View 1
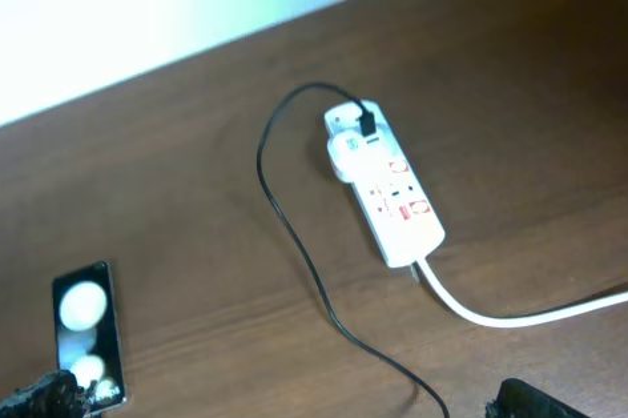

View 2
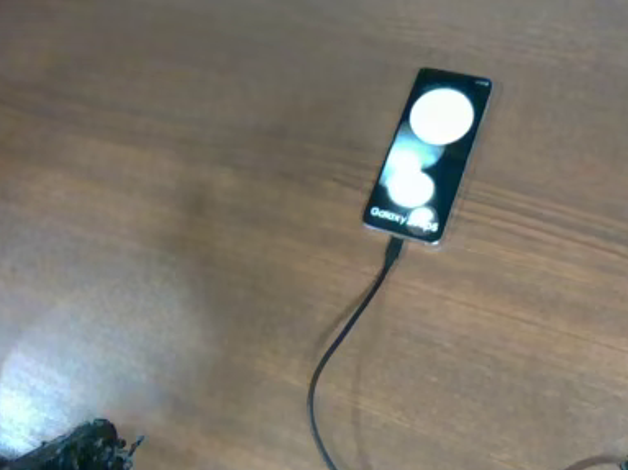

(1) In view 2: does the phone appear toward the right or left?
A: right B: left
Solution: A
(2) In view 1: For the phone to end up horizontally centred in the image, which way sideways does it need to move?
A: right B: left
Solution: A
